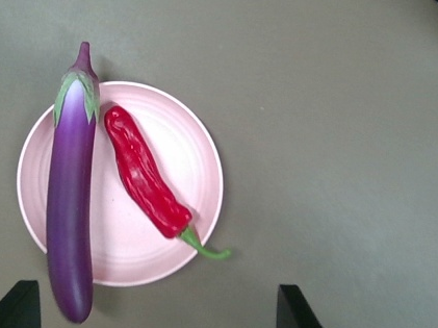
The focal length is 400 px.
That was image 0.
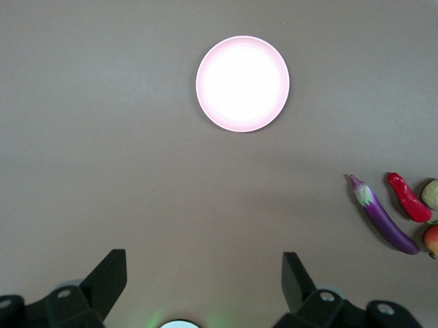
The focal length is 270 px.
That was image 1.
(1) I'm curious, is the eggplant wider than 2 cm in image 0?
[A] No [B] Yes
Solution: B
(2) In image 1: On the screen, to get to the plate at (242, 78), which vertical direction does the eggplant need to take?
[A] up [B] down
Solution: A
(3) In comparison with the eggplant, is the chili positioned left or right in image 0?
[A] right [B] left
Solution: A
